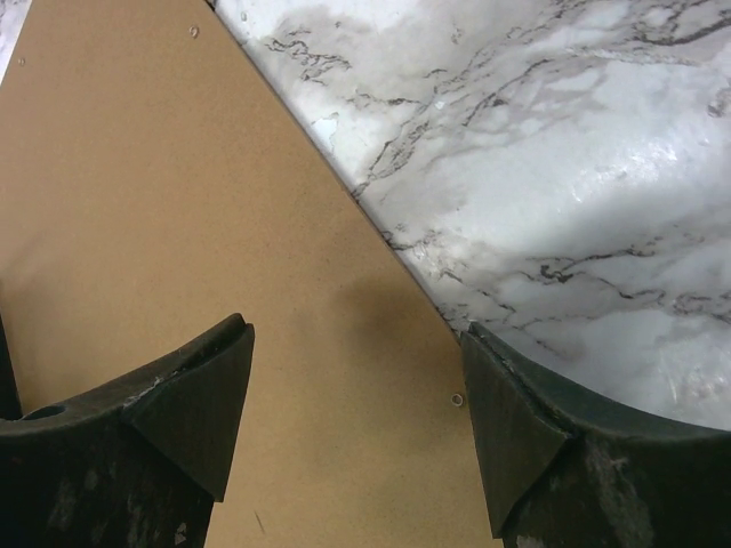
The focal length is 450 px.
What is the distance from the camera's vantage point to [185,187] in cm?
21.1

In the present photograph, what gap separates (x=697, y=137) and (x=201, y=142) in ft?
0.612

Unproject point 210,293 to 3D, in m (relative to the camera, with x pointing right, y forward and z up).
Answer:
(-0.074, 0.208, -0.008)

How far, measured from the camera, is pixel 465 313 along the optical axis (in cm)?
15.3

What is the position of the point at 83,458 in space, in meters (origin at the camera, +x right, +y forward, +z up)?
(-0.043, 0.066, -0.027)

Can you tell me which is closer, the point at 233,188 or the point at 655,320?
the point at 655,320

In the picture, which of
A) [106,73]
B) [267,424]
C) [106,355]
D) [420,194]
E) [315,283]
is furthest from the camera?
[106,355]

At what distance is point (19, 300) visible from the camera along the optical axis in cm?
29.6

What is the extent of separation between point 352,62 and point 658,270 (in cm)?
12.4

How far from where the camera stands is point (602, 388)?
0.444 ft

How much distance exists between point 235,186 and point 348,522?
5.91 inches

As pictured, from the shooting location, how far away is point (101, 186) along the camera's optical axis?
24.2cm

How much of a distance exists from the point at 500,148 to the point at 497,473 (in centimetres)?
9.6

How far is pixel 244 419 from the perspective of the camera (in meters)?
0.207

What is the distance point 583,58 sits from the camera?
0.424 ft

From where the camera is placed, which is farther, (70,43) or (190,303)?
(70,43)

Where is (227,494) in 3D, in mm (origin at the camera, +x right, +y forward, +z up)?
(-69, 217, -106)

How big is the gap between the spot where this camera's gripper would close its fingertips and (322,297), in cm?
3.4

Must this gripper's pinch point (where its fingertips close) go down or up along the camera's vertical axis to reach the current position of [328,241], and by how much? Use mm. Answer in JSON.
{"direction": "up", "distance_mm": 33}

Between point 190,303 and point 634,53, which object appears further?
point 190,303

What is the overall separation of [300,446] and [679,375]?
14.2cm

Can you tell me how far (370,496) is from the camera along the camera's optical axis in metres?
0.177

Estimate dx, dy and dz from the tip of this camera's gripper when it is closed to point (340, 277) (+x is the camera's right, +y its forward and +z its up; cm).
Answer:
(-0.5, 2.5, 1.9)

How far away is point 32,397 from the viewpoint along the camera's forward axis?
300 mm

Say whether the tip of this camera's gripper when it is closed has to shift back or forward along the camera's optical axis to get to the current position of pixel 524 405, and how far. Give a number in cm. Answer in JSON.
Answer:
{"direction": "back", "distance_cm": 6.2}

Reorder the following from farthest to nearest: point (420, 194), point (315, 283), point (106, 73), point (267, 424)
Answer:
point (106, 73), point (267, 424), point (315, 283), point (420, 194)

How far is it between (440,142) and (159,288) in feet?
0.522
